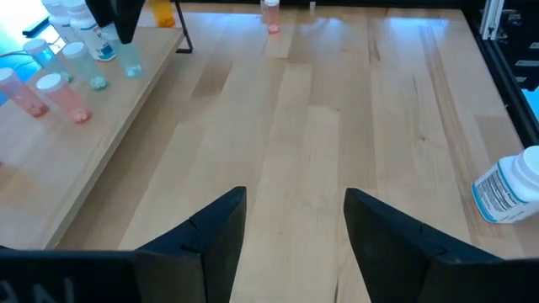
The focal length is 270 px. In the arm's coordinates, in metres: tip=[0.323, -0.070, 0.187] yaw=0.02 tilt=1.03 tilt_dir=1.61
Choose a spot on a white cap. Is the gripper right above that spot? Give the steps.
White cap: pixel (51, 82)
Going straight down, the gripper lands at: (288, 300)
Error right in the picture ≈ -0.263 m
Error up in the picture ≈ 0.201 m
Picture right, in the arm's axes = (cos(yaw), sin(yaw)) = (cos(0.02), sin(0.02)) = (1.000, 0.020)
Picture up, in the arm's axes = (-sin(yaw), cos(yaw)) = (-0.020, 1.000)
Move = error right · picture right + error up · picture up = -0.263 · (1.000, 0.020) + 0.201 · (-0.020, 1.000) = (-0.267, 0.196) m
Target = tip + move = (0.323, -0.070) + (-0.267, 0.196) = (0.056, 0.126) m
Length of the move = √((-0.267)² + 0.196²) = 0.331 m
Lined up (within 0.02 m)? 0.331 ≥ 0.02, so no
